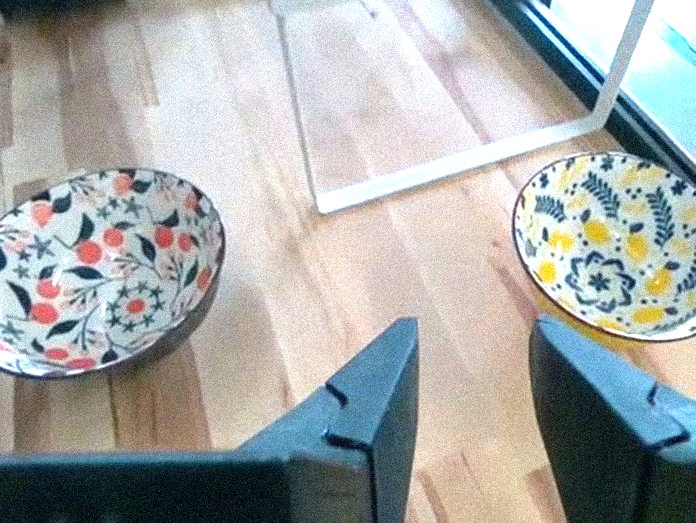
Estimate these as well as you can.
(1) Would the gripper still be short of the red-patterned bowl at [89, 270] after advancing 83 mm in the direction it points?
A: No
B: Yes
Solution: B
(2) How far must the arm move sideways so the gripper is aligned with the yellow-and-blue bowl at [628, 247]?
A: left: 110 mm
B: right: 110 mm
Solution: B
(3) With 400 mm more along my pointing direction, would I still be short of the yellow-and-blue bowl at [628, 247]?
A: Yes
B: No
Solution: B
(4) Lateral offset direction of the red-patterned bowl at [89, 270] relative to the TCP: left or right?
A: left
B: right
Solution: A
